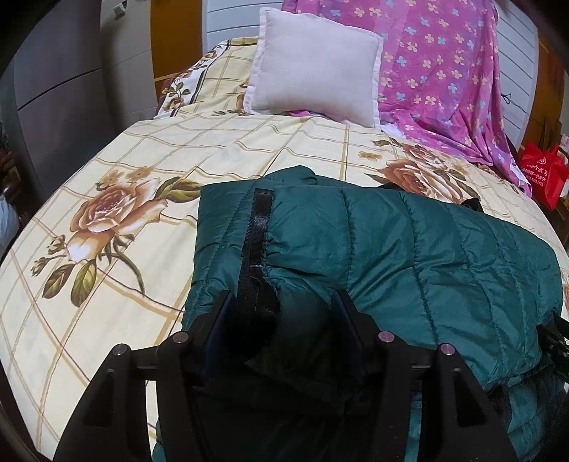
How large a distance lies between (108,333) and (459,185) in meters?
0.578

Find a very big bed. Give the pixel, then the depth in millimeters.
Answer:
(230, 149), 343 millimeters

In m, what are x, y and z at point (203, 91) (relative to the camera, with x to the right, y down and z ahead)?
(-0.285, -0.519, 0.606)

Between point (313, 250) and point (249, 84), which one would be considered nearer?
point (313, 250)

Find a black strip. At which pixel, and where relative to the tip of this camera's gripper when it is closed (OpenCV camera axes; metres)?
(258, 227), offset (-0.014, -0.040, -0.015)

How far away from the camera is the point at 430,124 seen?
24.78 inches

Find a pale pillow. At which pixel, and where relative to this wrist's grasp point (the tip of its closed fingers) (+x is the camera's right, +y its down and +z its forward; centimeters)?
(316, 67), offset (8.8, -51.1, 33.8)

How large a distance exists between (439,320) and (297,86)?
0.621m

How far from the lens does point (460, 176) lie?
1.198 ft

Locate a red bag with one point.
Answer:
(542,177)

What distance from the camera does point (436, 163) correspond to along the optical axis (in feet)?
1.270

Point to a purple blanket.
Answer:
[437, 71]

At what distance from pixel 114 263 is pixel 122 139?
37.5 centimetres

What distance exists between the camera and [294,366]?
9.0 cm

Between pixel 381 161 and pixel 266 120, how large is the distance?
0.954 ft

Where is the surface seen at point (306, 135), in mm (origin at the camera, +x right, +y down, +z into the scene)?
(43, -203, 398)

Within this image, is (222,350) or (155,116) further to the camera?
(155,116)

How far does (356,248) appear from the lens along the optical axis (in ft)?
0.369

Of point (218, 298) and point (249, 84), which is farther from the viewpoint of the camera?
point (249, 84)

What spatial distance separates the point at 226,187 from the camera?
0.577 ft

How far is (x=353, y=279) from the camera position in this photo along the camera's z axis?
4.27 inches

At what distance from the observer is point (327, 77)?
483 millimetres

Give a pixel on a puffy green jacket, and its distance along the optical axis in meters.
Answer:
[409,249], 0.115 meters
